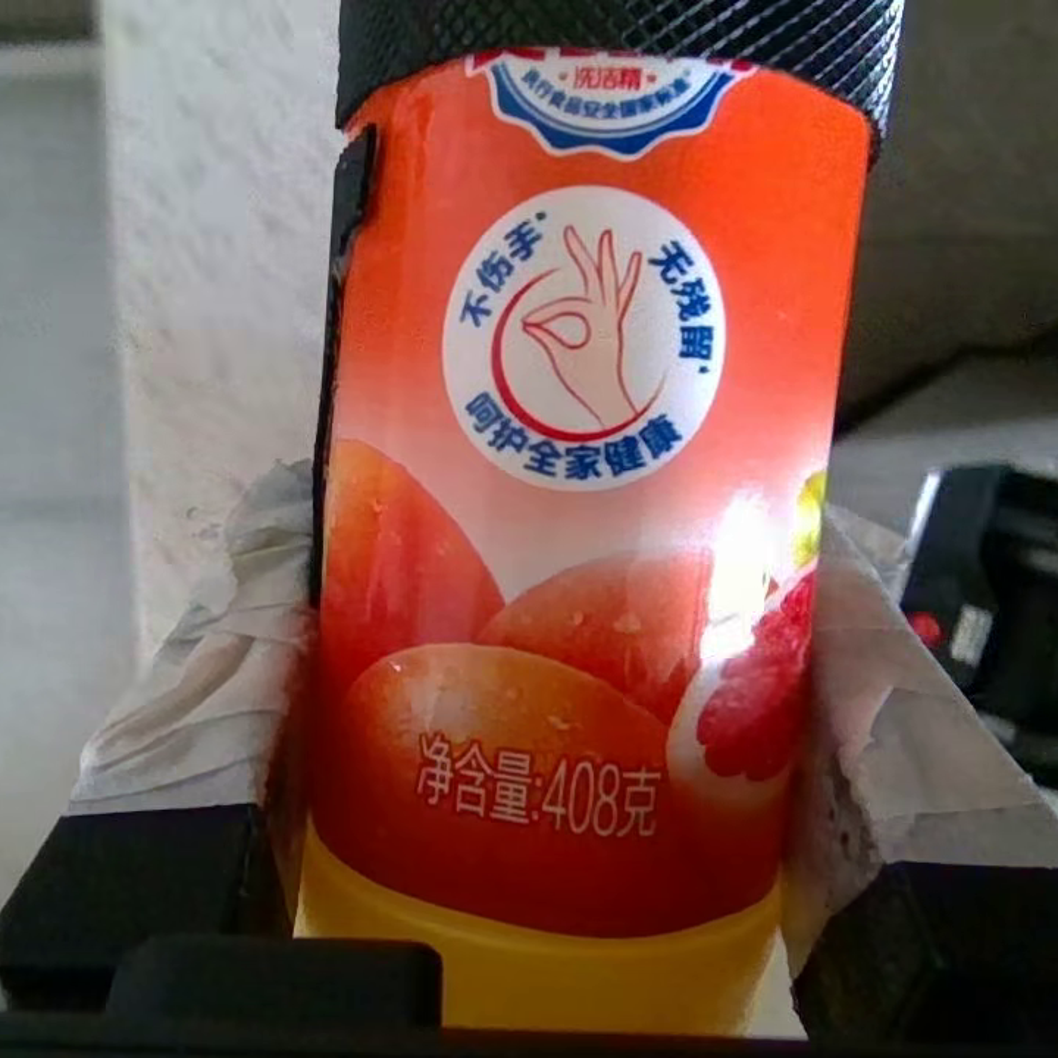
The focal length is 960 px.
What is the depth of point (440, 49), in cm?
9.1
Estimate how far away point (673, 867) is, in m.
0.094
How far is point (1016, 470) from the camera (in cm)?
69.7
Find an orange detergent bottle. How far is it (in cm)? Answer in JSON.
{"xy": [594, 274], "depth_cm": 8.7}
